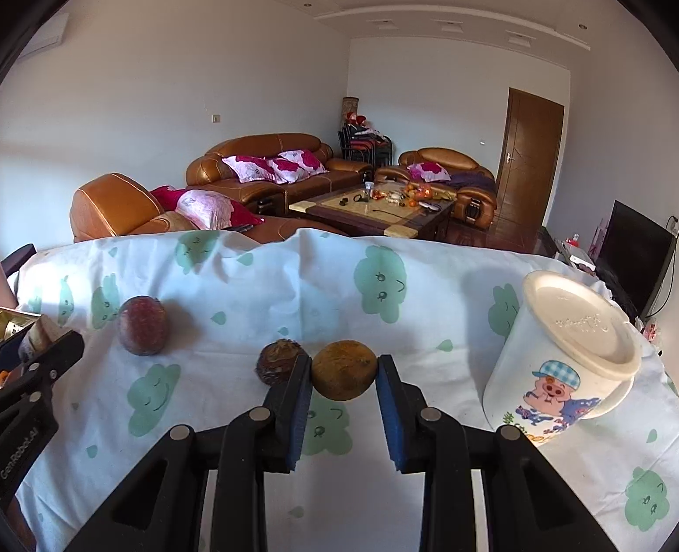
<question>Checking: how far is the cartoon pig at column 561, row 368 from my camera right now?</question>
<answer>9.3 centimetres</answer>
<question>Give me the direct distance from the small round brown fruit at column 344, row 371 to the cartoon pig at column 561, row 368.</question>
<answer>10.8 centimetres</answer>
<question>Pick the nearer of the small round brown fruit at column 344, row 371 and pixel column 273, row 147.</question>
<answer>The small round brown fruit at column 344, row 371</answer>
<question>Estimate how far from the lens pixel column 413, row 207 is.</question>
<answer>174.6 centimetres</answer>
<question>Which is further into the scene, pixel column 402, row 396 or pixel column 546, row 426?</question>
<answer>Pixel column 546, row 426</answer>
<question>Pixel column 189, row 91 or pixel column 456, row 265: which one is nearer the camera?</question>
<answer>Pixel column 456, row 265</answer>
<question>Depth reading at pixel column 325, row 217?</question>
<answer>148.9 centimetres</answer>
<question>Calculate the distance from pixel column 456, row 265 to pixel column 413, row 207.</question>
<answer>163.7 centimetres</answer>
